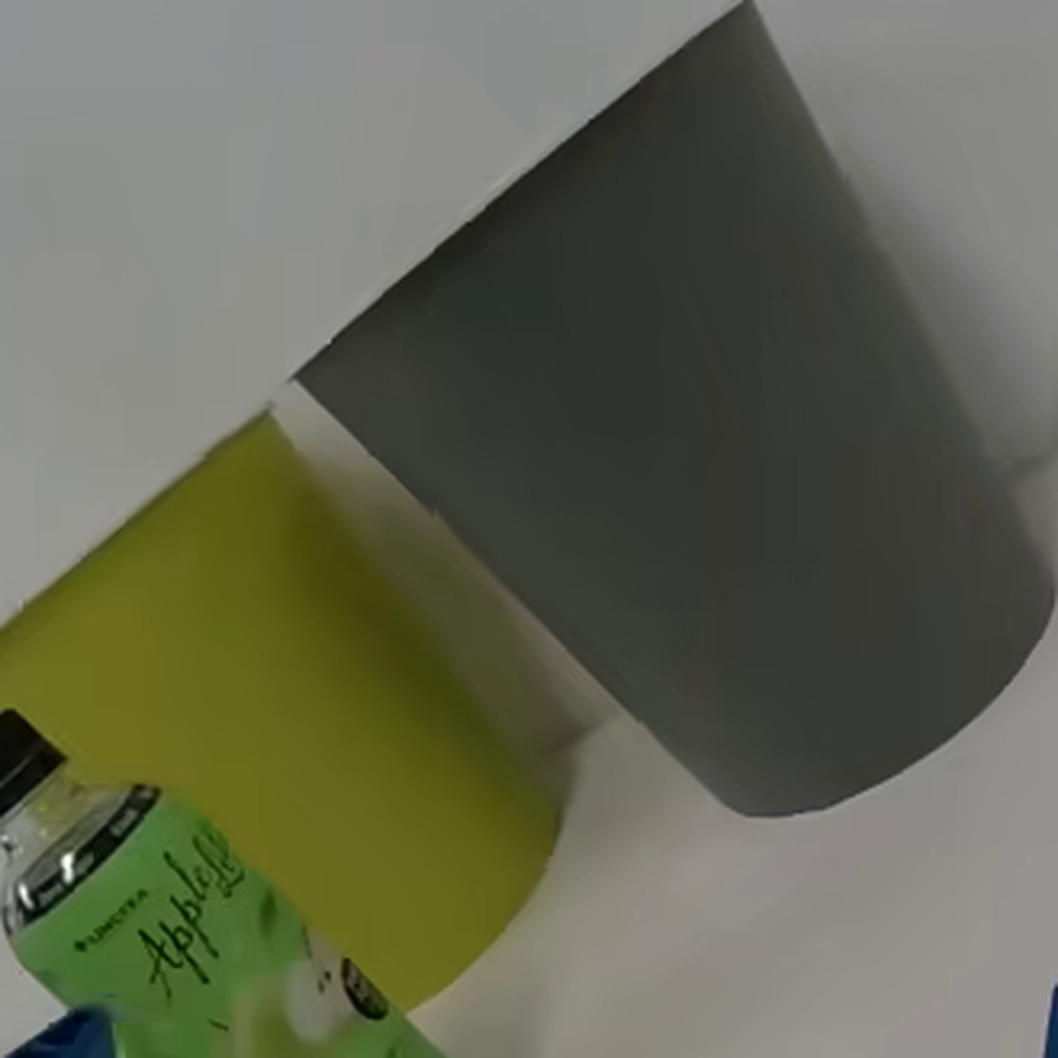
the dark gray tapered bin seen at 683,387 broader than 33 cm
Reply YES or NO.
NO
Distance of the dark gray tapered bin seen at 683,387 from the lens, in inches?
14.8 in
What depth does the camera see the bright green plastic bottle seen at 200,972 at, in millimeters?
340 mm
